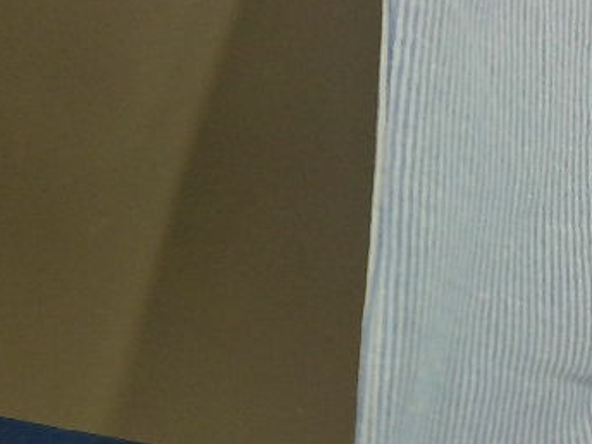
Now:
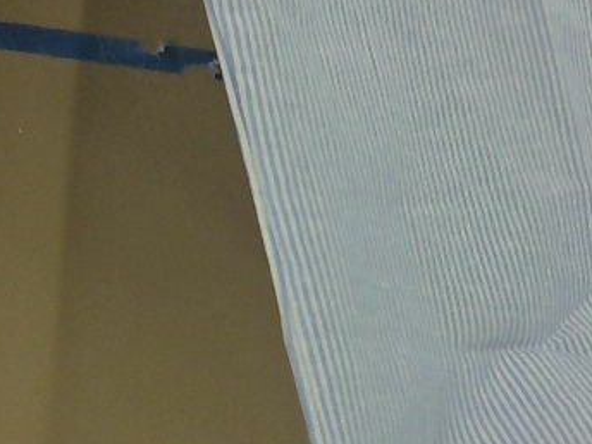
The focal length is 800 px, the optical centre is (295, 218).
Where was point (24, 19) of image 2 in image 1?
[93, 429]
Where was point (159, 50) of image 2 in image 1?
out of view
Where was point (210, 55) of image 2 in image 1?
out of view
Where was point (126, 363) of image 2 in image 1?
out of view
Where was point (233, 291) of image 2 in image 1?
out of view
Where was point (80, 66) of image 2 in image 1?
out of view
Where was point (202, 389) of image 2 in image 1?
out of view
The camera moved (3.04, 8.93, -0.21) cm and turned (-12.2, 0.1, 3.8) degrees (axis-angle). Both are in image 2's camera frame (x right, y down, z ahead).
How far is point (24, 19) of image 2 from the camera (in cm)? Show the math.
In image 1: (93, 429)
Lens distortion: small
Without the rotation = (93, 429) rotated by (12.2, -0.1, -3.8) degrees = (107, 267)
Parallax in y = 267 - 19 = 248 px
Pixels from centre = 267 - 218 = 49 px
Depth = (focal length * move down - pixels from centre * move ahead) / parallax = (800 * 8.93 - 49 * (-0.21)) / 248 = (7144 - (-10.29)) / 248 = 7154.29 / 248 = 28.8 cm
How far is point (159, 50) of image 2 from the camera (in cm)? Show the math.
In image 1: out of view, so can't triangulate
Depth: about 29.5 cm
